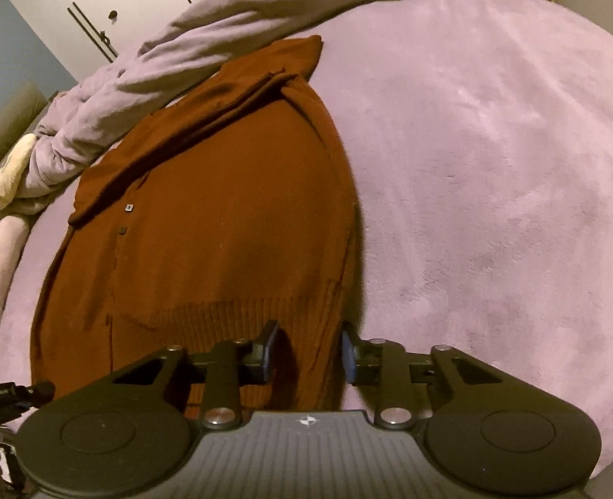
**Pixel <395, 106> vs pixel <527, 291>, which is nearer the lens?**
I'd say pixel <527, 291>.

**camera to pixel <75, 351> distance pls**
Looks like 223mm.

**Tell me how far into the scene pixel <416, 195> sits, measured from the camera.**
The depth is 161mm.

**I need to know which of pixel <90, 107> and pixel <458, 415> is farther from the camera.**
Pixel <90, 107>, I'd say.

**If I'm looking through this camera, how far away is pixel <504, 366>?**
Approximately 106mm.

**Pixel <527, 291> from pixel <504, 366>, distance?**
I'd say 38mm.

